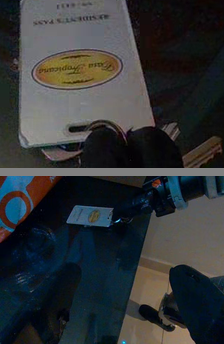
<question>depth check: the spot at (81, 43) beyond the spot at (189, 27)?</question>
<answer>No</answer>
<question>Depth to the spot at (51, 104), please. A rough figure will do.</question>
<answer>Approx. 122 mm</answer>
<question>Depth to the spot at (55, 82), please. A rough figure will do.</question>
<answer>Approx. 128 mm</answer>
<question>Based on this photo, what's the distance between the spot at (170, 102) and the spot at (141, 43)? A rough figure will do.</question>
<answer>Approx. 36 mm</answer>
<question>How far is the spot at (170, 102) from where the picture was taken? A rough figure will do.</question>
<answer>Approx. 139 mm</answer>
